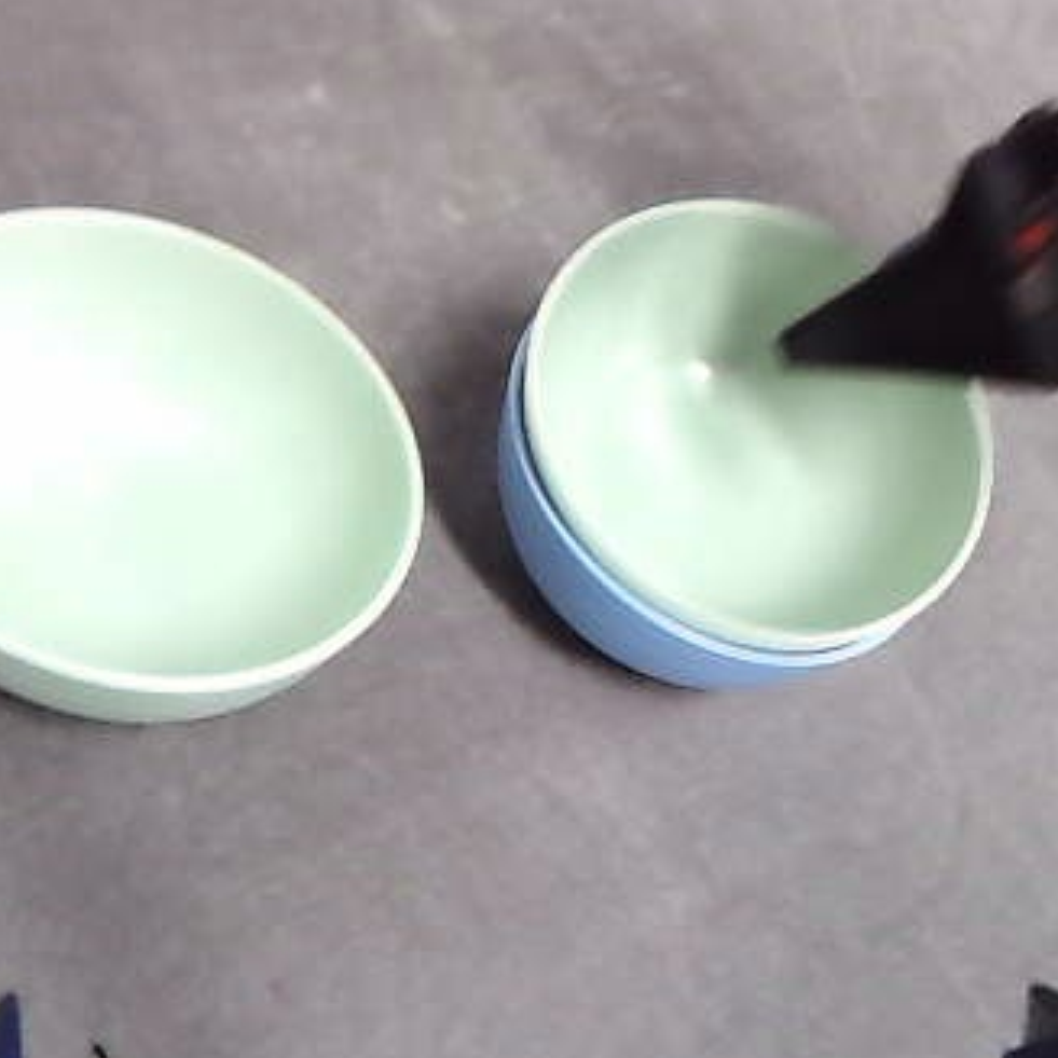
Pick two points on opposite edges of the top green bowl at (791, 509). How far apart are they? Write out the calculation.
Actual size ≈ 13.7 cm
Edges: (590, 244), (907, 616)
Apparent size = √((907 - 590)² + (616 - 244)²) = 489 px
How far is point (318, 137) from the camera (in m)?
0.498
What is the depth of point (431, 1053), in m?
0.361
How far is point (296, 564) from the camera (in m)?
0.382
